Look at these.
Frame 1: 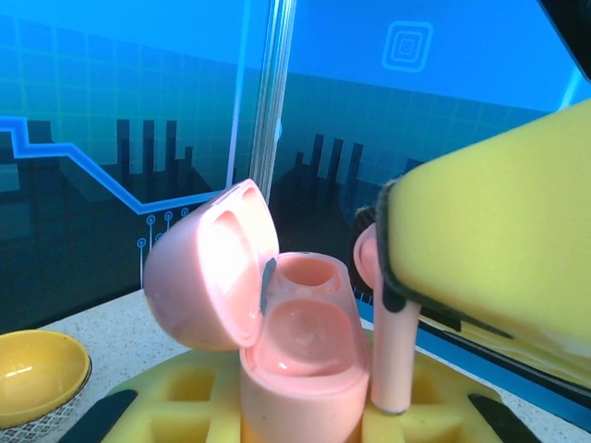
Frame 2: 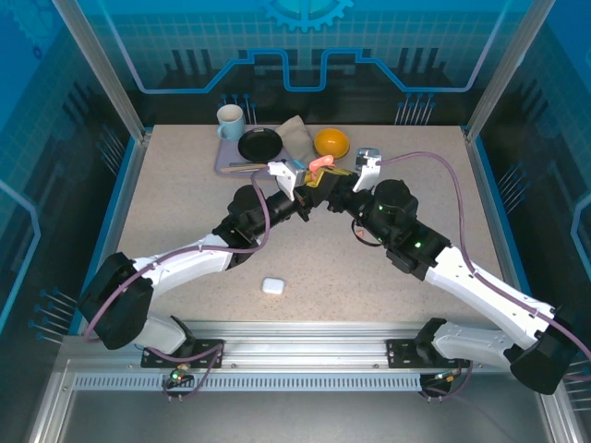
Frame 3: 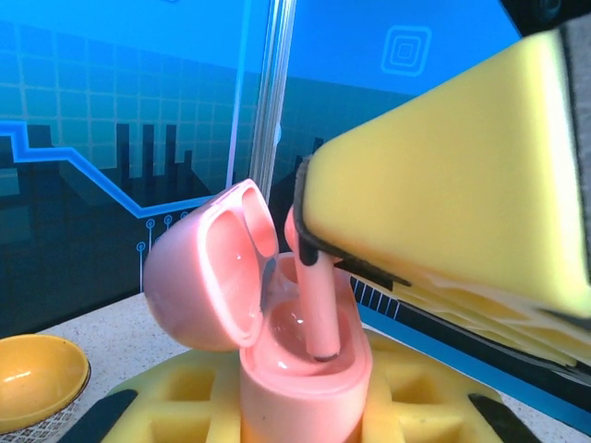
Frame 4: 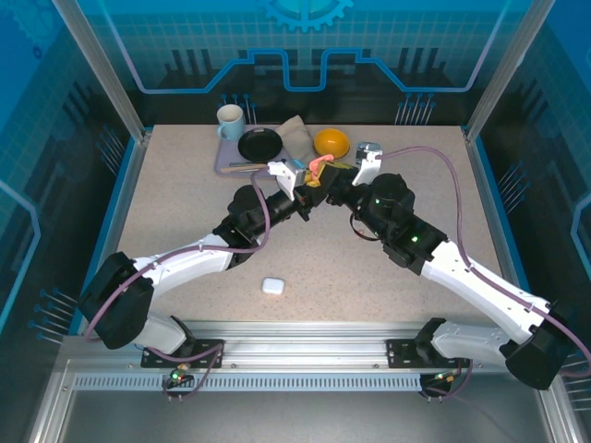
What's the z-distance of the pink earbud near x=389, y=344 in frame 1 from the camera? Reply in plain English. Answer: Along the camera's viewing axis, the pink earbud near x=389, y=344 in frame 1 is 5.5 cm out.
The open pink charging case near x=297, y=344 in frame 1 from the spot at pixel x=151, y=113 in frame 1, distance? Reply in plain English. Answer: Going straight from the open pink charging case near x=297, y=344 in frame 1 to the spot at pixel x=151, y=113 in frame 1 covers 57.5 cm.
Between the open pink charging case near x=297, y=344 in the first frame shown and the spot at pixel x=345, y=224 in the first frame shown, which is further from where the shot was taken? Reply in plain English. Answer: Given the spot at pixel x=345, y=224 in the first frame shown and the open pink charging case near x=297, y=344 in the first frame shown, the farther one from the lens is the spot at pixel x=345, y=224 in the first frame shown.
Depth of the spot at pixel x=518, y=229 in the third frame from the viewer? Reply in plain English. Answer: Along the camera's viewing axis, the spot at pixel x=518, y=229 in the third frame is 3.9 cm out.
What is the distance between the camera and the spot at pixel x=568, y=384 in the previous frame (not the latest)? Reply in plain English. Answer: The scene depth at the spot at pixel x=568, y=384 in the previous frame (not the latest) is 55.3 cm.
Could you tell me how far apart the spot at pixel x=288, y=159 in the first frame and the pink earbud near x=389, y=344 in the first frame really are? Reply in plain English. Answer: The segment joining the spot at pixel x=288, y=159 in the first frame and the pink earbud near x=389, y=344 in the first frame has a length of 73.4 cm.
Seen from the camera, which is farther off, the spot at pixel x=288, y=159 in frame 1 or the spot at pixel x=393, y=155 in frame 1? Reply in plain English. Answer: For the spot at pixel x=288, y=159 in frame 1 versus the spot at pixel x=393, y=155 in frame 1, the deeper object is the spot at pixel x=288, y=159 in frame 1.
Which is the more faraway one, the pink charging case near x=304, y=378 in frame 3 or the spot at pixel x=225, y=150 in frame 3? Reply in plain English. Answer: Of the pink charging case near x=304, y=378 in frame 3 and the spot at pixel x=225, y=150 in frame 3, the more remote from the camera is the spot at pixel x=225, y=150 in frame 3.
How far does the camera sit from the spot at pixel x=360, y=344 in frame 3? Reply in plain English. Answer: Looking through the camera, the spot at pixel x=360, y=344 in frame 3 is about 6.3 cm away.
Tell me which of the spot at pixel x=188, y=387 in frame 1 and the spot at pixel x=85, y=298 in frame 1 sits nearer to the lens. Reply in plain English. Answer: Depth-wise, of the spot at pixel x=188, y=387 in frame 1 and the spot at pixel x=85, y=298 in frame 1, the nearer is the spot at pixel x=188, y=387 in frame 1.
